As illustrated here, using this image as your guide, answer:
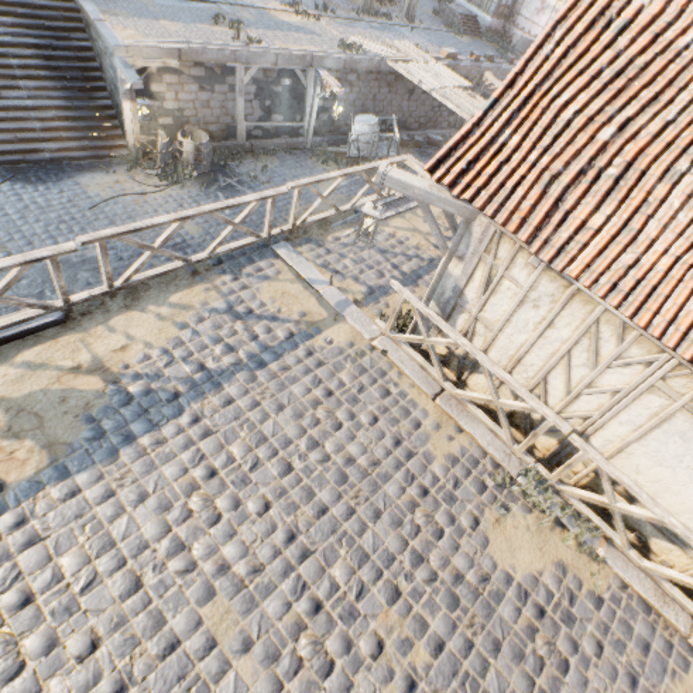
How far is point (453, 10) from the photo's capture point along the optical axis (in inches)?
931

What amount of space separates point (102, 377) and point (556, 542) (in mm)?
6654

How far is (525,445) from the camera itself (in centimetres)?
667

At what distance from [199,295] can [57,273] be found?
196cm

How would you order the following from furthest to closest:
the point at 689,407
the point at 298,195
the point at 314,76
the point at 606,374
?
the point at 314,76 → the point at 298,195 → the point at 606,374 → the point at 689,407

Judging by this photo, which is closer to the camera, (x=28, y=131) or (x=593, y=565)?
(x=593, y=565)

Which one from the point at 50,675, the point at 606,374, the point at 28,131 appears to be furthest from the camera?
the point at 28,131

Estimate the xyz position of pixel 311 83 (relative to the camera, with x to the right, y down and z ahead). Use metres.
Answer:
(-1.26, -9.81, 16.59)

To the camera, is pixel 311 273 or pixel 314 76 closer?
pixel 311 273

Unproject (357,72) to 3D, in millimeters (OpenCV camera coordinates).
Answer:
(497, -10876, 17444)

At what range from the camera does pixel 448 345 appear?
22.7 ft

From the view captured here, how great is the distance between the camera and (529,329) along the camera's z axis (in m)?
6.11

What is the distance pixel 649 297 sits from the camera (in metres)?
4.88

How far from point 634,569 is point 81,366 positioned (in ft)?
26.7

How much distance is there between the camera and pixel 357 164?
723 inches

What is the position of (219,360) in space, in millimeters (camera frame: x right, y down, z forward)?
(-1864, 194, 6978)

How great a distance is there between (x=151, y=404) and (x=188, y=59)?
40.8ft

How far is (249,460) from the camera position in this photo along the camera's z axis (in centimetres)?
610

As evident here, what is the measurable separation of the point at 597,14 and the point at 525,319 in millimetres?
4118

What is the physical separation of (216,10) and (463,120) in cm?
1191

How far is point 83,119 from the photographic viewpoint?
47.7ft

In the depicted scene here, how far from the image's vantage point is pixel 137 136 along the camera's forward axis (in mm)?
14677

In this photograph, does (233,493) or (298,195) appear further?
(298,195)
